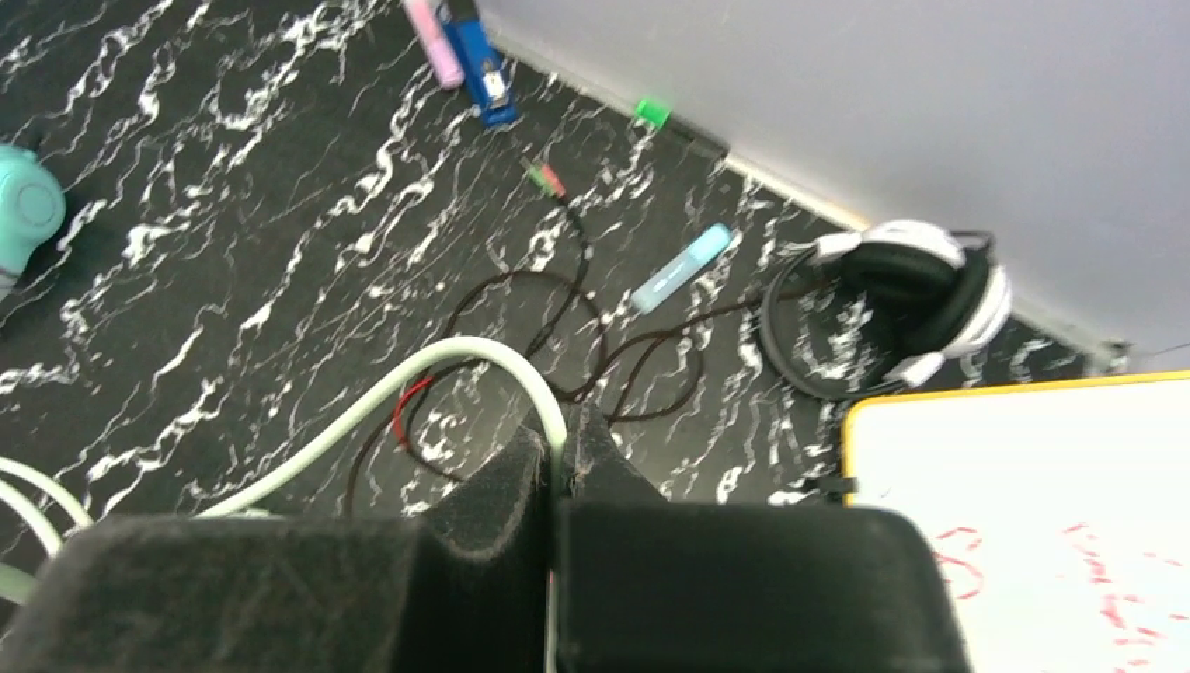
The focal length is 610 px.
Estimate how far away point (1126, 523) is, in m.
0.388
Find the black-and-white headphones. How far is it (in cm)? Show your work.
Location: (931, 279)
Edge pixels: (760, 334), (1008, 281)
Apparent span = √((1008 − 760)² + (334 − 281)²) = 254 px
Real span ≈ 21.1 cm
Depth = focal length × real span ÷ apparent span = 610 × 21.1 ÷ 254 = 50.7 cm
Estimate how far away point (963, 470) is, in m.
0.463
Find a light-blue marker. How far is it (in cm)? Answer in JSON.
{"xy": [707, 246], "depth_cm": 58.3}
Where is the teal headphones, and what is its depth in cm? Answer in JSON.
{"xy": [31, 189], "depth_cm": 47.7}
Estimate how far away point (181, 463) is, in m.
0.483
